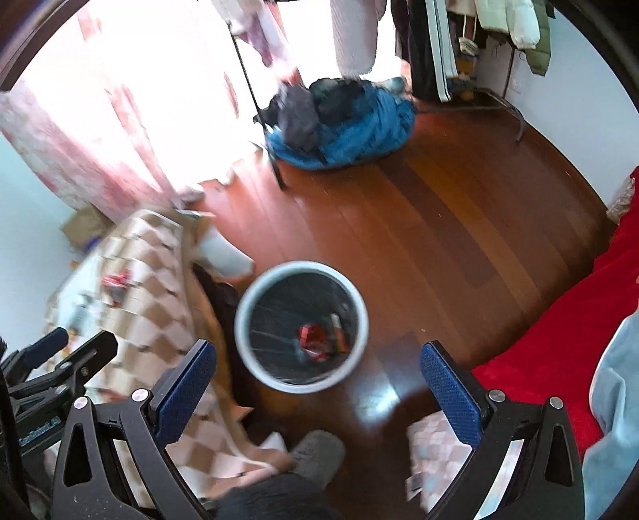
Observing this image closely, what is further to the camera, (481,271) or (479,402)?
(481,271)

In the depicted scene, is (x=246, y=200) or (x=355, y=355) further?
(x=246, y=200)

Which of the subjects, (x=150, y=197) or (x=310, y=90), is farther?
(x=150, y=197)

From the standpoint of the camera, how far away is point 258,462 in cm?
30.3

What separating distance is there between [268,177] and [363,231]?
505 millimetres

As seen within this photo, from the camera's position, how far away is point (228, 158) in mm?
1060

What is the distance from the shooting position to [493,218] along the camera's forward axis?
74.6cm

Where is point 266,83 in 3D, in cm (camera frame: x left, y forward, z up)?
(22.2, 82.1, 81.8)

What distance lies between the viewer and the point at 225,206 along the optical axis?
3.292ft

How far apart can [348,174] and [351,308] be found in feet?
2.08

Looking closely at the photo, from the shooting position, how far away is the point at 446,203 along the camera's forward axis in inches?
31.79

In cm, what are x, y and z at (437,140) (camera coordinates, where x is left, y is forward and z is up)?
(-57.0, 95.8, 63.0)

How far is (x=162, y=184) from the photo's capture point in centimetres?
89.1

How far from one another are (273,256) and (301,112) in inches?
21.08

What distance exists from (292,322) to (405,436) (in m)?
0.46

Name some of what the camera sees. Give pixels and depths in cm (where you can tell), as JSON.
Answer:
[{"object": "red blanket", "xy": [559, 332]}, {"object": "red can", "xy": [312, 338], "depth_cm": 64.4}, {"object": "red wrapper", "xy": [116, 282], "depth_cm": 33.0}, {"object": "grey slipper", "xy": [318, 452], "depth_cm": 50.1}, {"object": "white-rimmed trash bin", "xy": [244, 308], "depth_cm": 47.7}]

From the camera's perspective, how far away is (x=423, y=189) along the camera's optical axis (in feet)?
2.79

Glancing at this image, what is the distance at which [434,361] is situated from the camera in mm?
94
